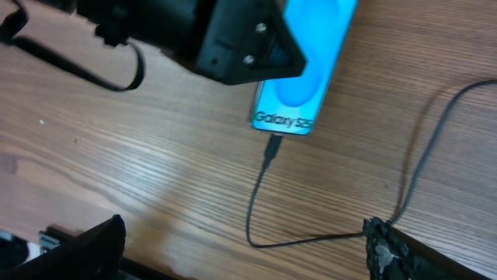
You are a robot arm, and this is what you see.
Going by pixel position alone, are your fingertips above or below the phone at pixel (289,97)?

Below

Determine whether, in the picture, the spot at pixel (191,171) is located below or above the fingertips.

Above

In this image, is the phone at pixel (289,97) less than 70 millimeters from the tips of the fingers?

No

